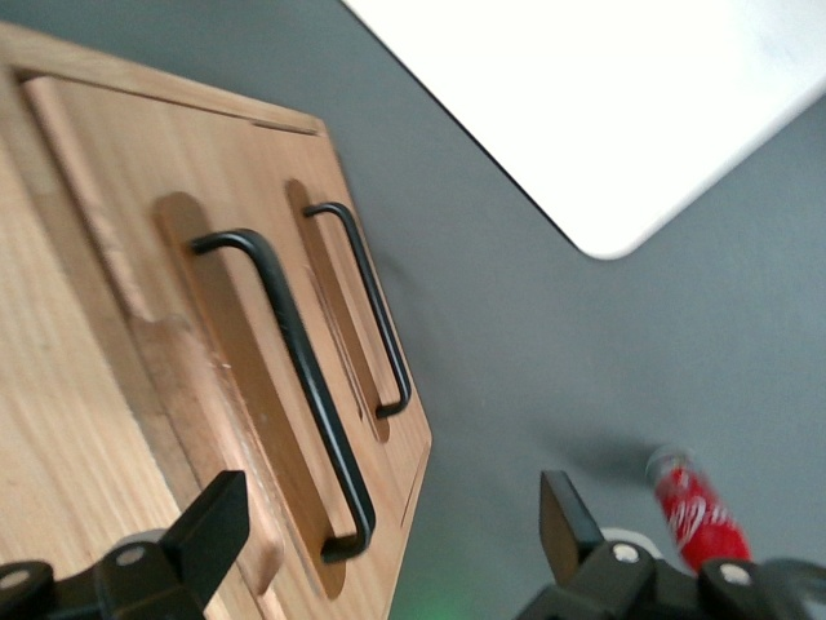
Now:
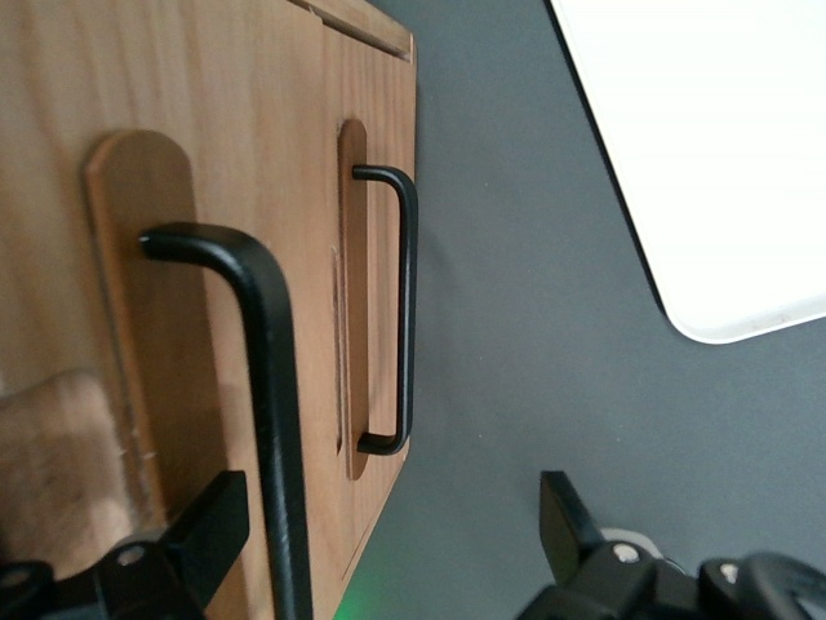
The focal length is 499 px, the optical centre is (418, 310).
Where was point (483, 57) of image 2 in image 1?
[374, 117]
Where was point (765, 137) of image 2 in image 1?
[586, 99]
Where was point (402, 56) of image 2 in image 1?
[317, 134]
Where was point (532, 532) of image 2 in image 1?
[558, 469]
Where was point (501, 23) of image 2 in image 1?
[378, 91]
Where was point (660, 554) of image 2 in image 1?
[665, 445]
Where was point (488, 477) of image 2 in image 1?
[504, 435]
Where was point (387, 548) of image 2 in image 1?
[448, 536]
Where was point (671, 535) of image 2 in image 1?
[666, 424]
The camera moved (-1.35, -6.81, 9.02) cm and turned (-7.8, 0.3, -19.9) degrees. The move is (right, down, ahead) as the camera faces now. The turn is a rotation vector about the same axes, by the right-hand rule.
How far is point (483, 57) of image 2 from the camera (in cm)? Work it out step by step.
In image 1: (374, 117)
Lens distortion: small
Corrected for the turn = (374, 117) rotated by (7.8, -0.3, 19.9) degrees = (454, 31)
Shift in x = 454 - 483 = -29 px
Pixels from centre = 454 - 418 = 36 px
Depth = (focal length * move right - pixels from centre * move ahead) / shift = (499 * (-1.35) - 36 * 9.02) / (-29) = (-673.65 - 324.72) / (-29) = -998.37 / (-29) = 34.4 cm
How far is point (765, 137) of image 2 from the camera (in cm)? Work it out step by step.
In image 1: (586, 99)
Lens distortion: small
Corrected for the turn = (586, 99) rotated by (7.8, -0.3, 19.9) degrees = (671, 92)
Shift in x = 671 - 765 = -94 px
Pixels from centre = 671 - 418 = 253 px
Depth = (focal length * move right - pixels from centre * move ahead) / shift = (499 * (-1.35) - 253 * 9.02) / (-94) = (-673.65 - 2282.06) / (-94) = -2955.71 / (-94) = 31.4 cm
